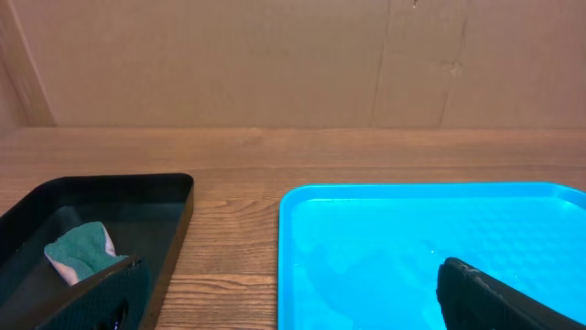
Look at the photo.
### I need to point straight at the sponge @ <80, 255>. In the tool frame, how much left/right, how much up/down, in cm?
Left by 20.1 cm; down by 12.5 cm.

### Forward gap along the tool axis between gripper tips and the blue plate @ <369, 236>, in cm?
20.2 cm.

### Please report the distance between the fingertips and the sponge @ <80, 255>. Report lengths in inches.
10.8 in.

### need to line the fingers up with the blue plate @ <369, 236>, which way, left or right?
Right.

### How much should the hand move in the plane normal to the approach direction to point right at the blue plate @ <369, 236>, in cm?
Right by 8.8 cm; down by 15.3 cm.

